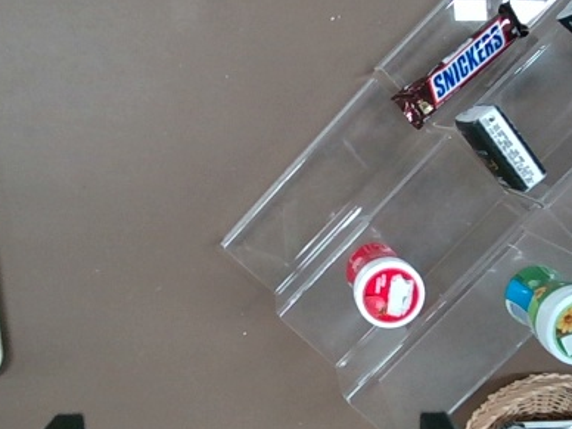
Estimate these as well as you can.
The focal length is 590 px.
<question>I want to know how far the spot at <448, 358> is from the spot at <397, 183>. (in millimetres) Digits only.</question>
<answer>175</answer>
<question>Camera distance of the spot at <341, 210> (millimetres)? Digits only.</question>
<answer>590</answer>
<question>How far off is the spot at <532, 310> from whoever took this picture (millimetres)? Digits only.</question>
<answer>414</answer>
